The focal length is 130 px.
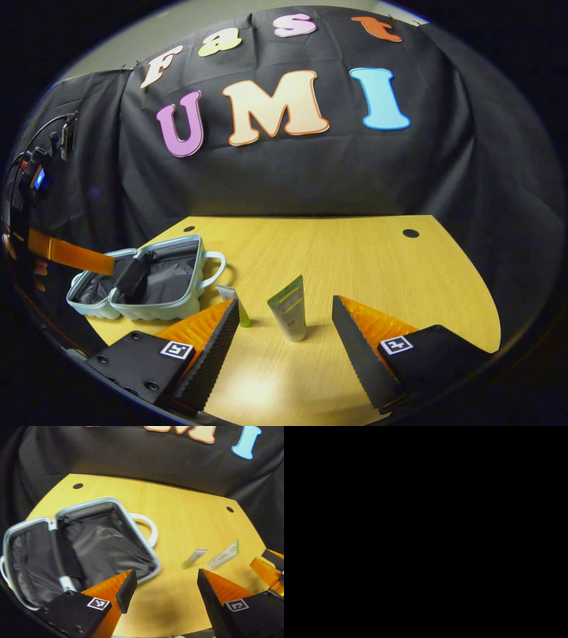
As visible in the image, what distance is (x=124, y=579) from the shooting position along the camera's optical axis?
0.402ft

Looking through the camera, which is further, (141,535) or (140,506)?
(140,506)

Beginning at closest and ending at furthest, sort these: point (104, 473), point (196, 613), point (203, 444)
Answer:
point (196, 613), point (203, 444), point (104, 473)

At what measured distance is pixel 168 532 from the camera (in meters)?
0.44

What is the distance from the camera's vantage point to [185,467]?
0.52m

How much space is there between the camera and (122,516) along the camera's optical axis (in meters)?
0.40

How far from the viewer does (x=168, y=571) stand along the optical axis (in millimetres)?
344

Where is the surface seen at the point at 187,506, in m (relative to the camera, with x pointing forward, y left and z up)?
(0.563, -0.213, 0.140)

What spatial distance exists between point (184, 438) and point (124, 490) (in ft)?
1.28

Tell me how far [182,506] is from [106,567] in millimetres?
436

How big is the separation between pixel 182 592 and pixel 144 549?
172 mm

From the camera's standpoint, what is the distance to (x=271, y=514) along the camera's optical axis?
19.13 inches

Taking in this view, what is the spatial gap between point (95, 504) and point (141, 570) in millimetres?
270

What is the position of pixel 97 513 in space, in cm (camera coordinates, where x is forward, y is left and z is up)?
(40.8, 14.9, 6.8)

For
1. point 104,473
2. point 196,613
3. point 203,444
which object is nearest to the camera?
point 196,613

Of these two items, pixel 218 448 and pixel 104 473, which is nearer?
pixel 218 448

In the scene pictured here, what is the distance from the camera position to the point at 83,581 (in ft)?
0.92

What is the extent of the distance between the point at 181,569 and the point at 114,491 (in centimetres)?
45.7

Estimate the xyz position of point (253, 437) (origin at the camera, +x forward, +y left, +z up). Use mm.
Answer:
(287, -547, 567)

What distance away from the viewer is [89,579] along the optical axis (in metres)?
0.29

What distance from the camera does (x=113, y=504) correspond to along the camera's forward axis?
41.8 cm

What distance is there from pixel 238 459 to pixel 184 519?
0.50m

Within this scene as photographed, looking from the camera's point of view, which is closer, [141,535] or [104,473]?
[141,535]
